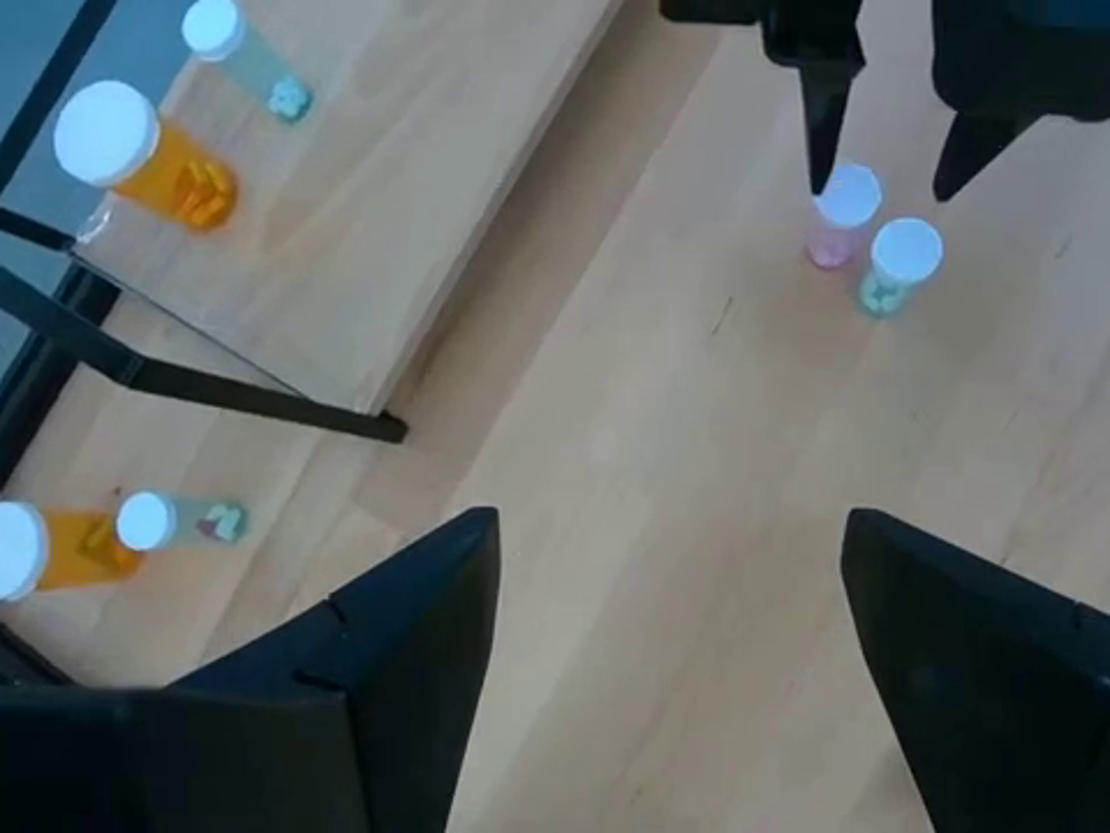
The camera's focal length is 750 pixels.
Operator: Which half of the photo would you search to find the pink bottle located at [849, 204], right or left?
Robot: Right.
Operator: Would pushing the pink bottle located at [849, 204] toward the orange bottle located at [123, 151] send it rightward in this image?
Robot: No.
